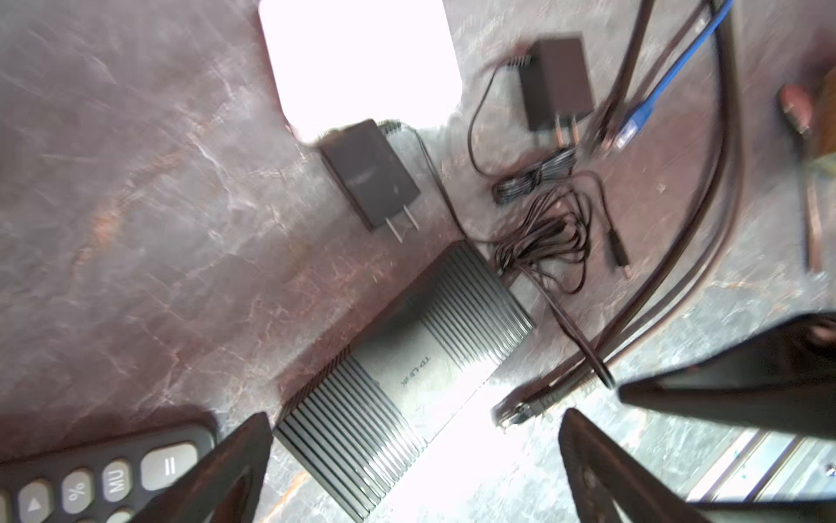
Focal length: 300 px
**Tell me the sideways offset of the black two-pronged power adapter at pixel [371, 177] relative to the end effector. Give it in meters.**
left by 0.022

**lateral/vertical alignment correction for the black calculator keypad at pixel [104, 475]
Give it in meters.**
left by 0.143, then down by 0.057

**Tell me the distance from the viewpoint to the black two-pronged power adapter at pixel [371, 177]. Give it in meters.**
0.161

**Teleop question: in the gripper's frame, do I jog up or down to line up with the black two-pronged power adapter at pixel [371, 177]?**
up

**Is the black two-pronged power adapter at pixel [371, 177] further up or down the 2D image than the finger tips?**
up

